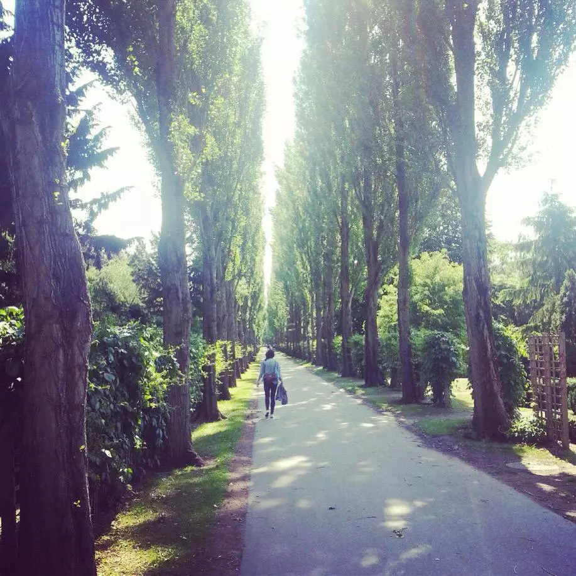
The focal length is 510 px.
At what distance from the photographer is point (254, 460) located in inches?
363

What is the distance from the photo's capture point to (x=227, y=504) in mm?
6578

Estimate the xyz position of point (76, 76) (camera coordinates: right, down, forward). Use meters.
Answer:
(-5.55, -5.57, 13.34)

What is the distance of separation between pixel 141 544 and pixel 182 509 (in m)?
1.20

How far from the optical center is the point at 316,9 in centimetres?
2198

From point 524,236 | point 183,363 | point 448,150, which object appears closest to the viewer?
point 183,363

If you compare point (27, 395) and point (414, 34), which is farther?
point (414, 34)

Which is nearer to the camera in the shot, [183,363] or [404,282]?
[183,363]

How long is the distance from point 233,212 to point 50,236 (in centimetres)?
1584

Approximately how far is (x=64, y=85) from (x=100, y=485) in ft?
13.7

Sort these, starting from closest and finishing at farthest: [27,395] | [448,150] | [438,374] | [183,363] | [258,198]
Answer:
[27,395] < [183,363] < [448,150] < [438,374] < [258,198]

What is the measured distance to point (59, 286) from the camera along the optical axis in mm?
4160

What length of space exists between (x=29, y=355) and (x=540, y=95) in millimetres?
11168

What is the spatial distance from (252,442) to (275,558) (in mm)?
6539

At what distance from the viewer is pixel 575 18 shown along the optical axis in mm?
10602

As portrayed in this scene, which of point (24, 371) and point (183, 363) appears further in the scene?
point (183, 363)

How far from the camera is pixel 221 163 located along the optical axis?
58.5 feet

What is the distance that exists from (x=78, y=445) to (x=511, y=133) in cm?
1051

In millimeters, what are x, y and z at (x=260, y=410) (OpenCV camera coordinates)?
(-911, 4129, 17109)

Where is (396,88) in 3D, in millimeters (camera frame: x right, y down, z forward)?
(3807, -6976, 17781)

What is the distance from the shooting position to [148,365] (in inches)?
274

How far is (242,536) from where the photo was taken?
530cm

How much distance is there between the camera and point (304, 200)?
113 feet
